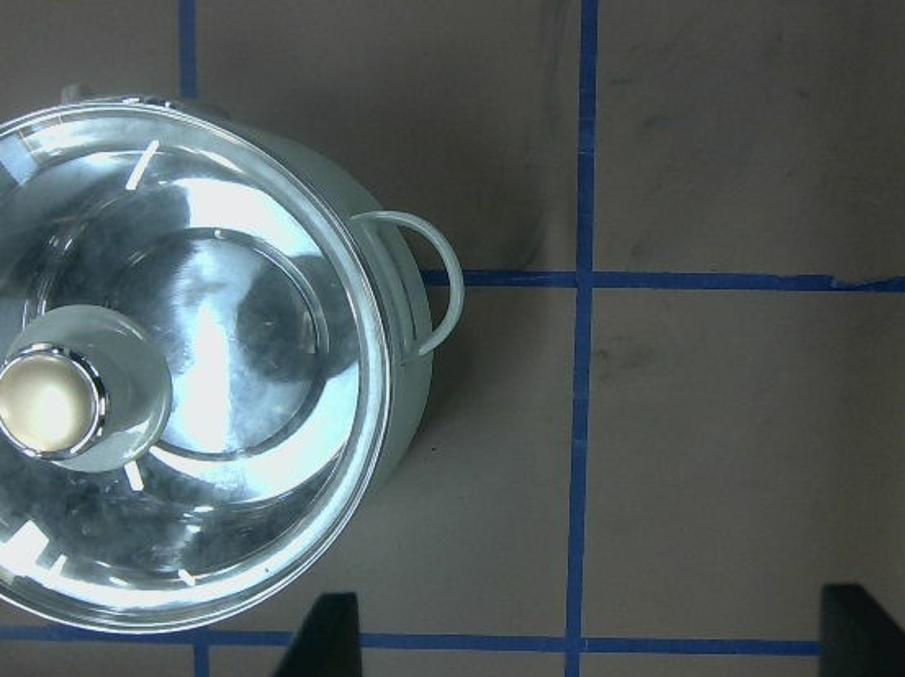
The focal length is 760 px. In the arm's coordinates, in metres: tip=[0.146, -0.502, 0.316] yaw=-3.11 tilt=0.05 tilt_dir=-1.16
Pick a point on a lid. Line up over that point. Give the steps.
Lid: pixel (148, 213)
Going straight down, the gripper lands at: (557, 394)
Error right in the image ~ -0.216 m
Error up in the image ~ 0.109 m
Image right, in the arm's axes = (cos(yaw), sin(yaw)) = (cos(-3.11), sin(-3.11)) = (-1.000, -0.032)
Image up, in the arm's axes = (-sin(yaw), cos(yaw)) = (0.032, -1.000)
Move = error right * image right + error up * image up = -0.216 * (-1.000, -0.032) + 0.109 * (0.032, -1.000) = (0.219, -0.102) m
Goal = tip + move = (0.146, -0.502) + (0.219, -0.102) = (0.365, -0.604) m
Distance to move = sqrt(0.219**2 + (-0.102)**2) = 0.242 m
Already lined up (within 0.02 m)? 0.242 >= 0.02, so no
